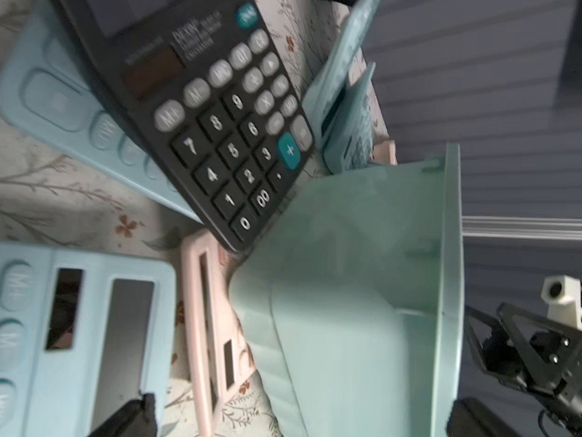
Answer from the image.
Is the blue calculator @ column 8, row 340 to the gripper's left or to its right?
A) right
B) left
=> B
Is the black calculator @ column 166, row 30 to the gripper's left or to its right?
A) right
B) left
=> B
For the gripper to line up with the black calculator @ column 166, row 30, what vertical move in the gripper's frame is needed?
A) down by 10.3 centimetres
B) up by 10.3 centimetres
=> B
What's the depth to the blue calculator @ column 8, row 340?
A) 23.6 centimetres
B) 6.4 centimetres
C) 12.3 centimetres
=> C
Distance from the jaw tips to the black calculator @ column 166, row 30 along the approach axis?
A) 11.2 centimetres
B) 4.5 centimetres
C) 7.1 centimetres
D) 17.8 centimetres
=> A
